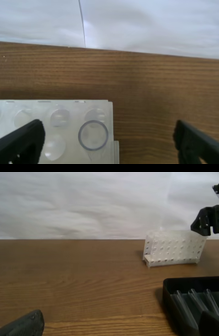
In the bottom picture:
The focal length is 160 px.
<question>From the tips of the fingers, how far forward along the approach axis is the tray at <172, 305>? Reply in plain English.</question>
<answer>Along where the gripper points, the separation between its tips and the tray at <172, 305> is 0.171 m.</answer>
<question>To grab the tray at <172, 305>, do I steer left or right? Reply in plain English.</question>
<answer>With respect to the fingers, the tray at <172, 305> is located on the right.</answer>
